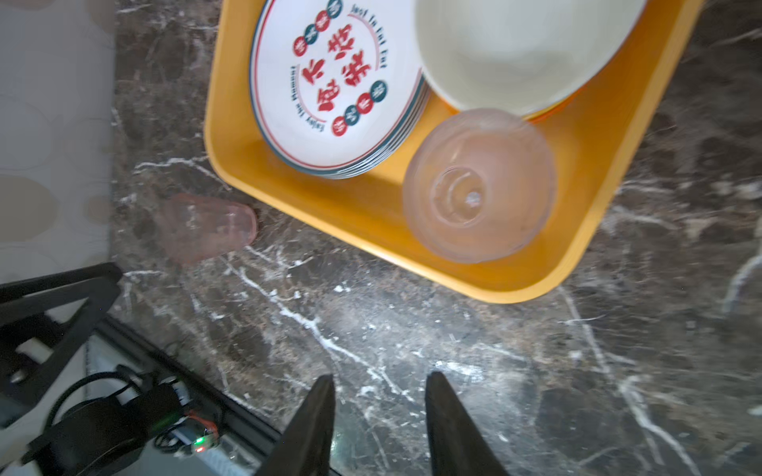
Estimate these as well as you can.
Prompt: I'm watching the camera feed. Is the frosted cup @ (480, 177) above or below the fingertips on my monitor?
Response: The frosted cup @ (480, 177) appears above the fingertips in the picture.

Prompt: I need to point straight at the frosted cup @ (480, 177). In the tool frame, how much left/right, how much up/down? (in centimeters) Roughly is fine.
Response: It's 5cm to the right and 5cm up.

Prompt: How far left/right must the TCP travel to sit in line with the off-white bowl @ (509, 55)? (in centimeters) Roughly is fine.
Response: 9cm to the right, roughly.

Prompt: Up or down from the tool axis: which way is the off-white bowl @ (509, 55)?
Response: Move up.

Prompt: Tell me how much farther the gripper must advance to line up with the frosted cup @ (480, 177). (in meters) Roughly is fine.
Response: 0.07m forward.

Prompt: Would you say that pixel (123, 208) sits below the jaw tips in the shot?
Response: No.

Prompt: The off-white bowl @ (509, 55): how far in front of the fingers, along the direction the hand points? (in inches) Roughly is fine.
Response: I'd say 6in.

